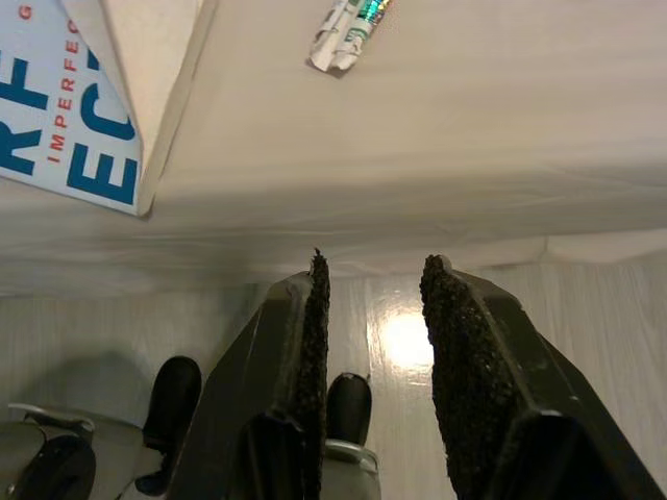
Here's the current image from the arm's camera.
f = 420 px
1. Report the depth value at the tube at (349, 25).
238 millimetres
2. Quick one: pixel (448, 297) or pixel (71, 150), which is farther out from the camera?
pixel (71, 150)
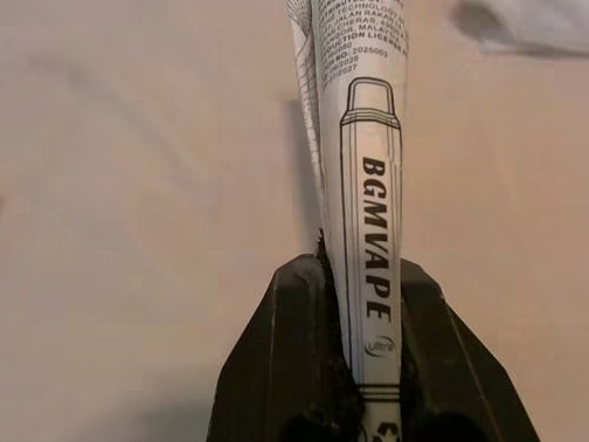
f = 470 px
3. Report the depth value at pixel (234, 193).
135 millimetres
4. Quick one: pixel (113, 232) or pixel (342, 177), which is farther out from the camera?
pixel (113, 232)
